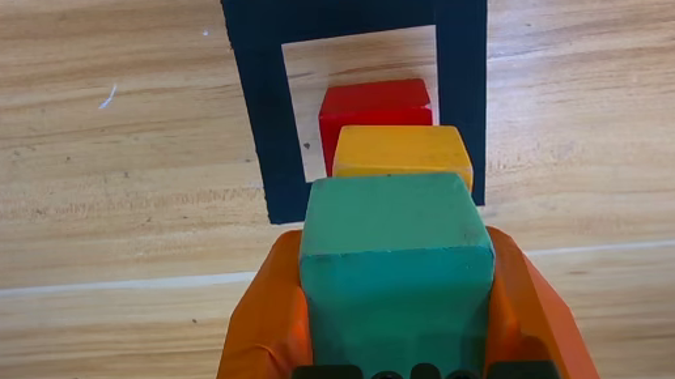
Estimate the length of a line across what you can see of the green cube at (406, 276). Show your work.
Physical size ≈ 4.1 cm
Edges: (301, 280), (493, 273)
Size in pixels = √((493 − 301)² + (280 − 273)²) = 192 px
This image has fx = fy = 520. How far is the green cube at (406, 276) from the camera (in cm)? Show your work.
Depth = focal length × physical size / size in pixels = 520 × 4.1 / 192 = 11.1 cm
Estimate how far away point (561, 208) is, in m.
0.24
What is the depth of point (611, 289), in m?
0.26
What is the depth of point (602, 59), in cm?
20.6
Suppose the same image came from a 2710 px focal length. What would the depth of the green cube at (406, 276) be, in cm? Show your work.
Depth = focal length × physical size / size in pixels = 2710 × 4.1 / 192 = 57.9 cm
